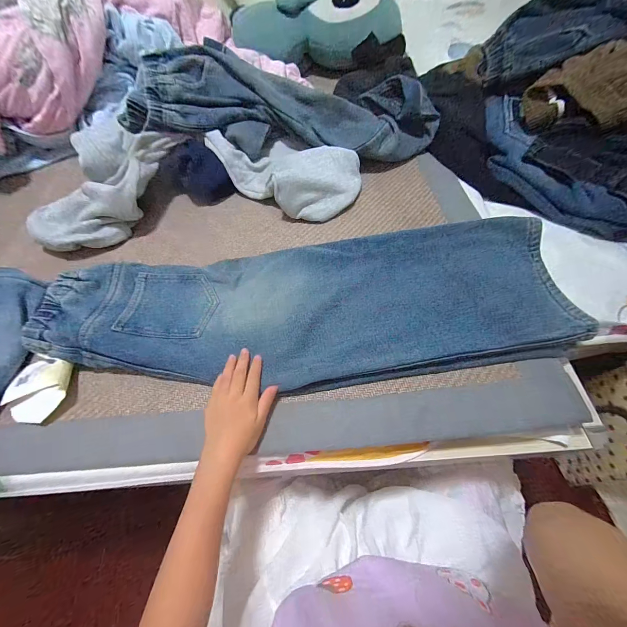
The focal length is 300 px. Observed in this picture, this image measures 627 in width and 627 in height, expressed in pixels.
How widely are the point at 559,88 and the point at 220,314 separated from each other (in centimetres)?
72.0

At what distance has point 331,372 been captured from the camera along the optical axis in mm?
392

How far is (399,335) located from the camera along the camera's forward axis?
0.412 meters

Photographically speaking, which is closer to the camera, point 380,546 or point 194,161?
point 380,546

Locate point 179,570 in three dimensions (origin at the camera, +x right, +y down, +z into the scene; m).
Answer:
(-0.124, 0.239, 0.276)

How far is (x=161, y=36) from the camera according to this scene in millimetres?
698

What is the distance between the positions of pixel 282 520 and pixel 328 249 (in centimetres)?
41.1

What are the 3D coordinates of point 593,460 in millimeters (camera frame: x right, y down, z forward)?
(589, 309, 627)

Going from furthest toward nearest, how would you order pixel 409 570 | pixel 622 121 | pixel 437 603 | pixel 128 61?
pixel 128 61, pixel 622 121, pixel 409 570, pixel 437 603

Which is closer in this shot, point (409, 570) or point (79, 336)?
point (409, 570)

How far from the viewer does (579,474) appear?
2.213 ft

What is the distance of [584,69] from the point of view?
20.35 inches

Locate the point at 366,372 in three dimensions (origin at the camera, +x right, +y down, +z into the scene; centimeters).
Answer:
(6.9, 7.7, 38.9)

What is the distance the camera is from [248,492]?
454mm

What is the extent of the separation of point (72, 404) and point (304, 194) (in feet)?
1.595

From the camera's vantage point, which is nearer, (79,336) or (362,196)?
(79,336)

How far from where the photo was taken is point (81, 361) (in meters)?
0.415

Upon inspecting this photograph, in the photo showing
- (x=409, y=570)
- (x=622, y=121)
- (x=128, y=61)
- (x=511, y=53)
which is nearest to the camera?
(x=409, y=570)

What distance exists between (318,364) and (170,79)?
2.055 ft

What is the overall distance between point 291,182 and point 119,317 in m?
0.357

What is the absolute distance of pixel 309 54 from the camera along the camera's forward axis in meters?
0.885

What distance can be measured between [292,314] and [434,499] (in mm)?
343

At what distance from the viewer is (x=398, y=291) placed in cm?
45.4
